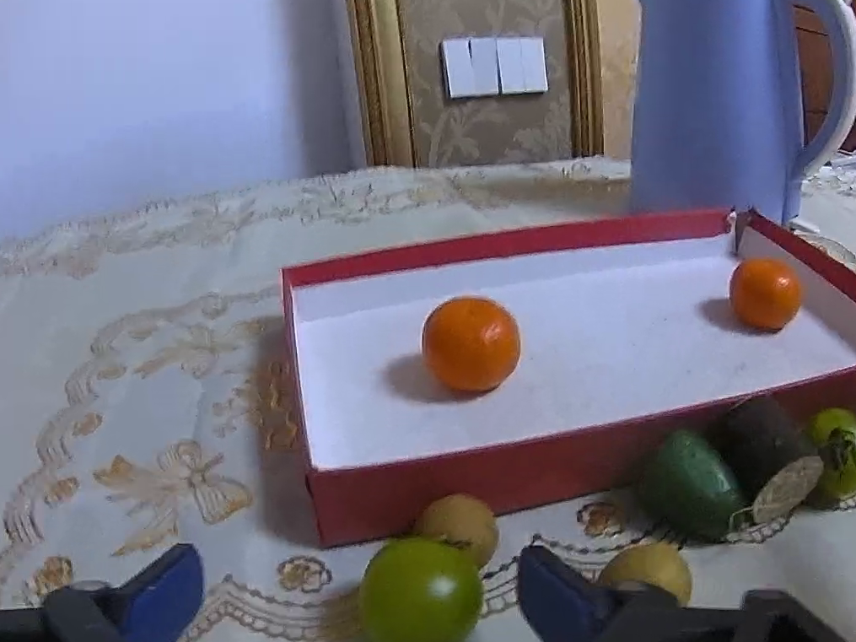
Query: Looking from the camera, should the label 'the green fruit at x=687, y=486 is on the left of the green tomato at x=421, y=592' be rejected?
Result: yes
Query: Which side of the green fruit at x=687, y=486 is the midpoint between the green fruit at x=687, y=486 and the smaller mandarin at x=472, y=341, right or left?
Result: left
